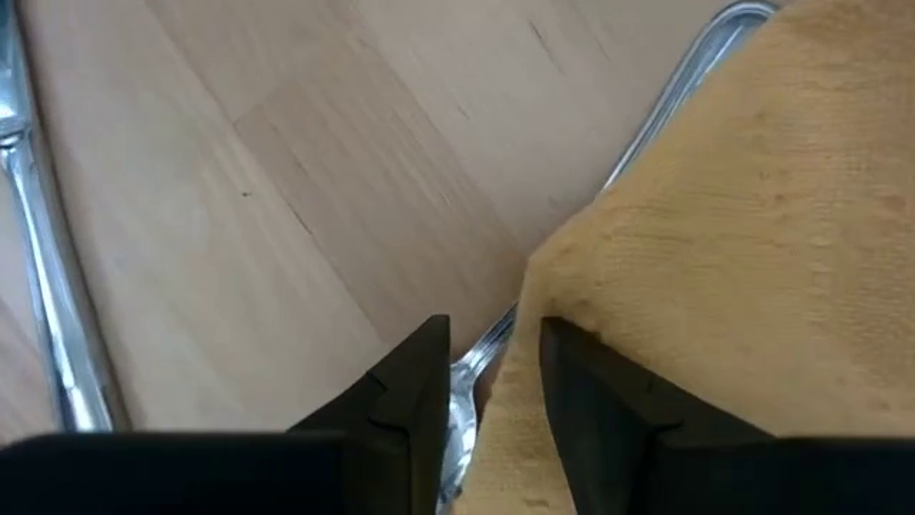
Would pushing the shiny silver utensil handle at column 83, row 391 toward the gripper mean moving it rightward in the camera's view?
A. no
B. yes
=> B
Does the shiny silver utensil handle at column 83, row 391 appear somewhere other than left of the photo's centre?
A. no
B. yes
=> A
